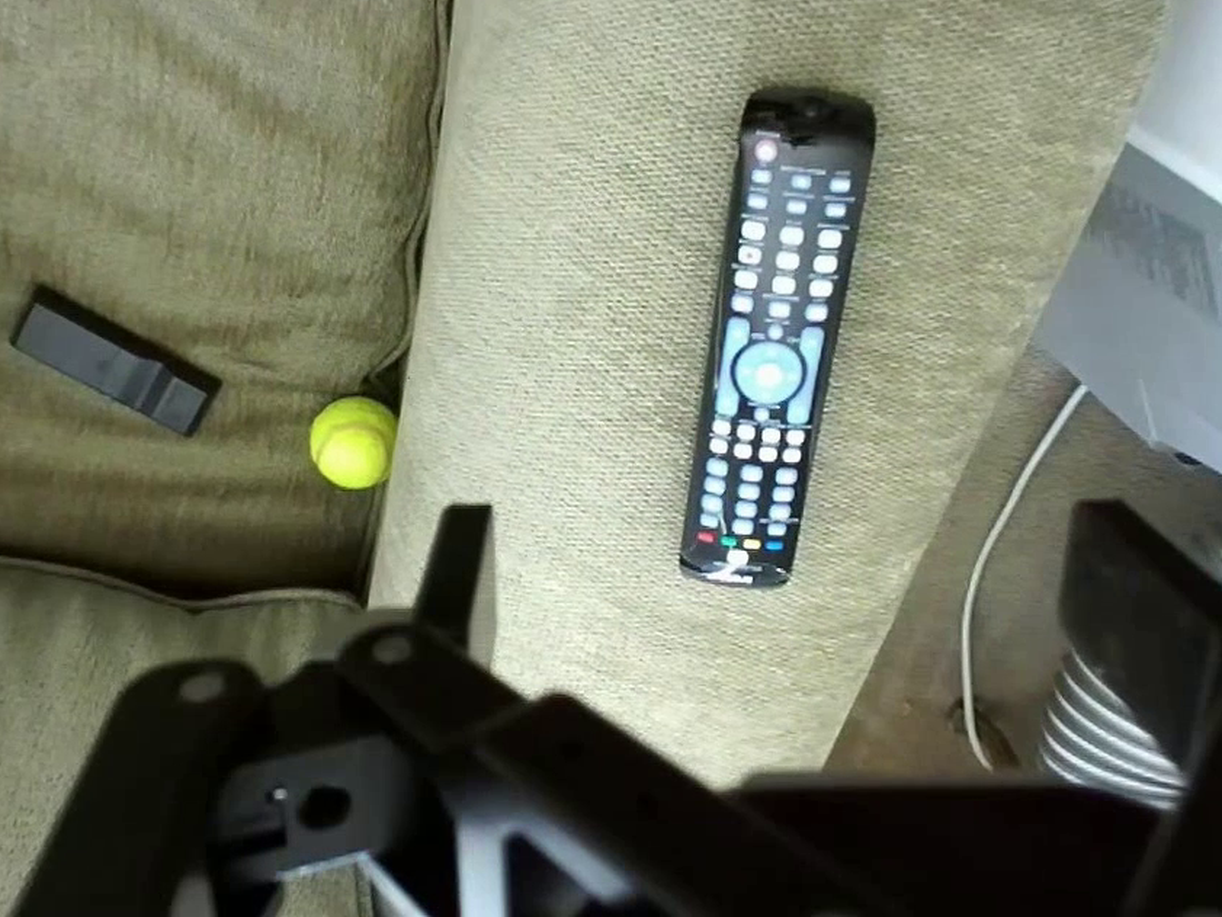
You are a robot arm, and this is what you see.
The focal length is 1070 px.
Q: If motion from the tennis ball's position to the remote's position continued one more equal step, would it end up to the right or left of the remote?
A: right
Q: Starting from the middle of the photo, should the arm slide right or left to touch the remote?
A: right
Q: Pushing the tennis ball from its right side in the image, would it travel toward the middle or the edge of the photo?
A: the edge
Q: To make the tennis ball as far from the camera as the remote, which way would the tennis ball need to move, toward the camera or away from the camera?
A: toward the camera
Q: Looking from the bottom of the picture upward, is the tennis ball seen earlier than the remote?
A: yes
